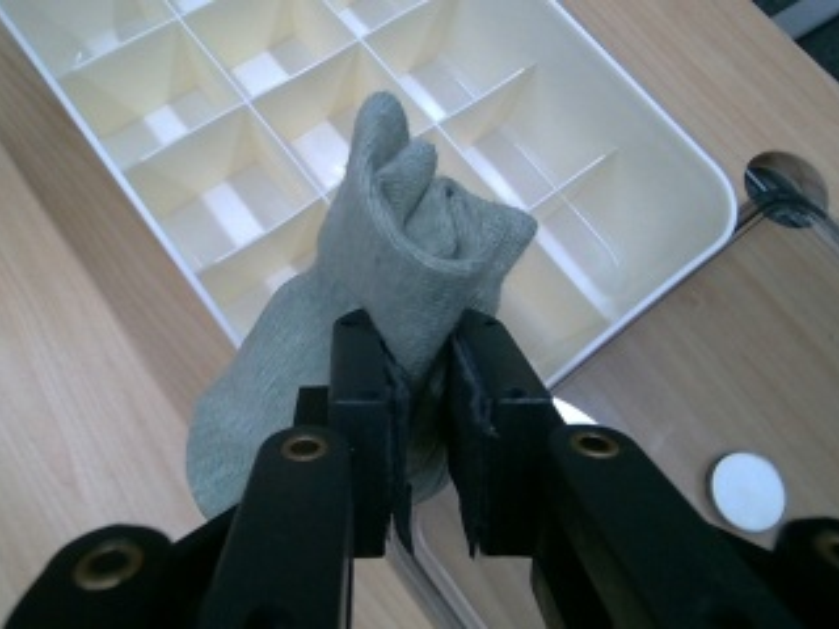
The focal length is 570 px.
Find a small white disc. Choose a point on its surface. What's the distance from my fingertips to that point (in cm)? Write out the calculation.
Where the fingertips would meet: at (408, 358), depth ≈ 11.2 cm
Small white disc: at (748, 494), depth ≈ 26.2 cm
Forward = object depth − fingertip depth = 26.2 − 11.2 = 15.0 cm
Right of the fingertips ≈ 17.0 cm
Down from the fingertips ≈ 7.4 cm
Total distance = √(forward² + right² + down²) = √(15.0² + 17.0² + 7.4²) = 23.8 cm
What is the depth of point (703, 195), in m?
0.236
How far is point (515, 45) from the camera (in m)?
0.276
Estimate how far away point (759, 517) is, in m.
0.259
